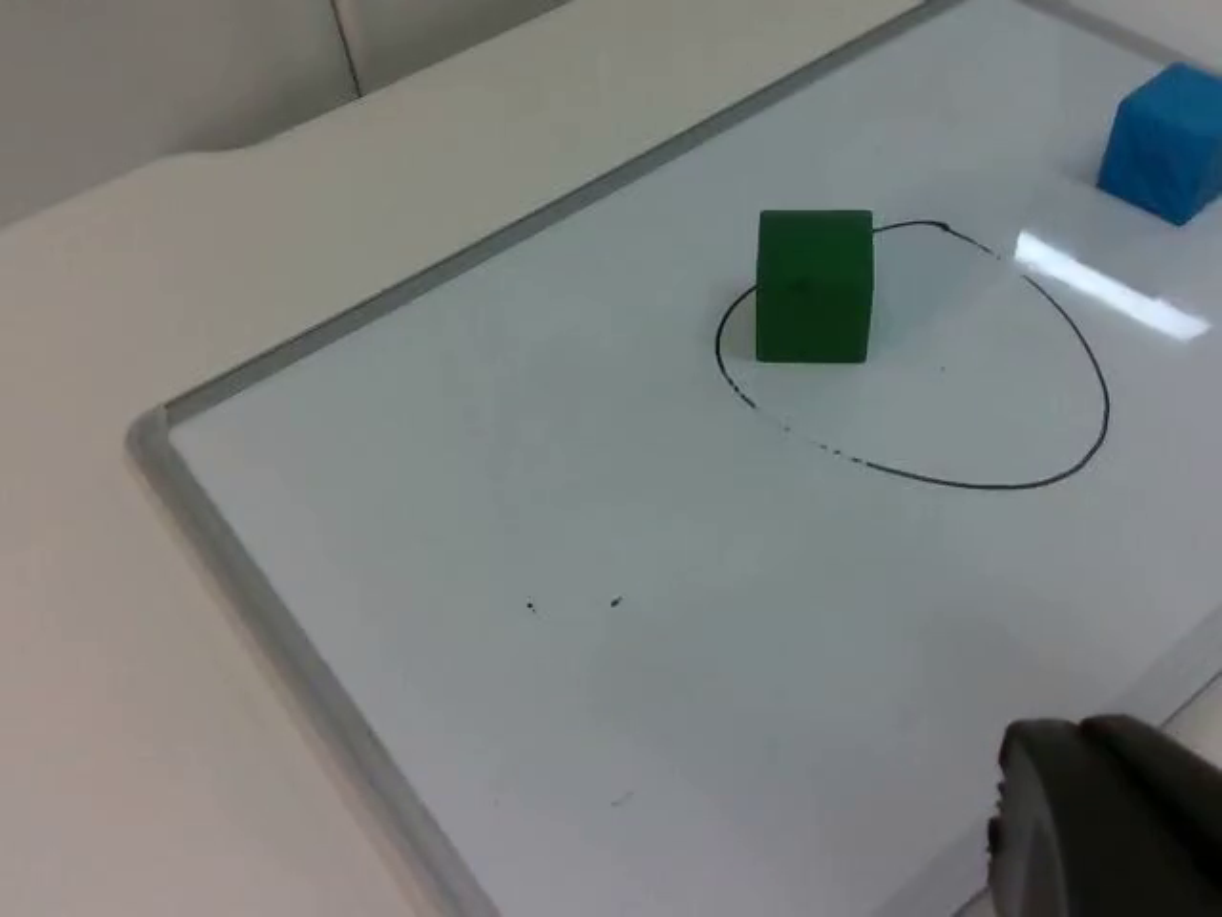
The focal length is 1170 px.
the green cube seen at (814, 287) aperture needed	4.9 centimetres
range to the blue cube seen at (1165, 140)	55.9 centimetres
